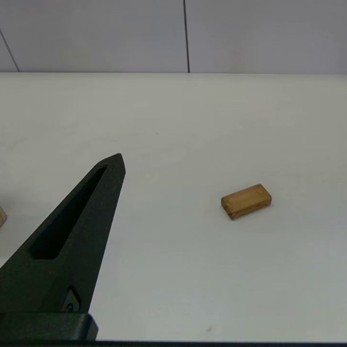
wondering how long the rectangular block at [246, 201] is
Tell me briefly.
Roughly 63 mm at its longest.
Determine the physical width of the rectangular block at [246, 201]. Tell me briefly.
Just about 32 mm.
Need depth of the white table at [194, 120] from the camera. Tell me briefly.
Estimated at 583 mm.
